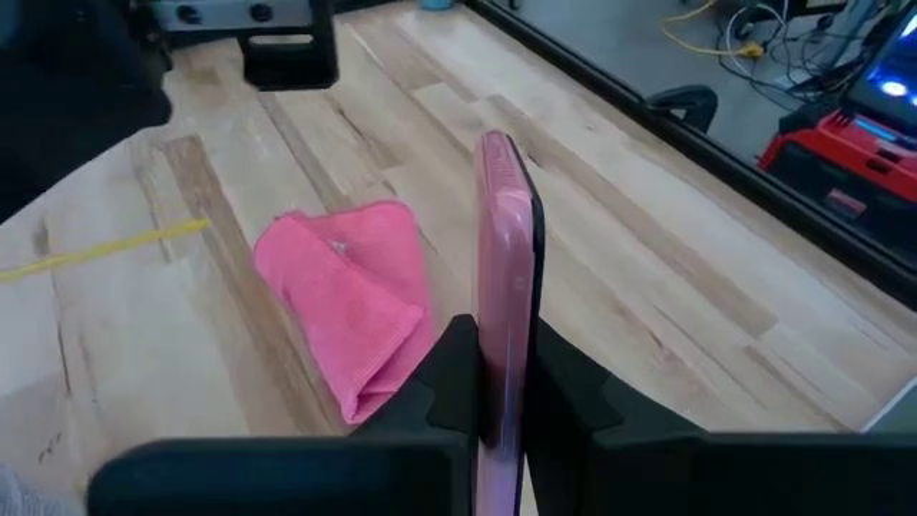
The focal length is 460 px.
1. Give the distance from the end effector fingertips to the thin yellow straw near (99, 247). Report lengths in cm.
38.8 cm
2. The microfiber cloth near (351, 300): left or right of the hand?
left
3. What advance is still needed to bring the fingertips level with the microfiber cloth near (351, 300), in cm?
17.2 cm
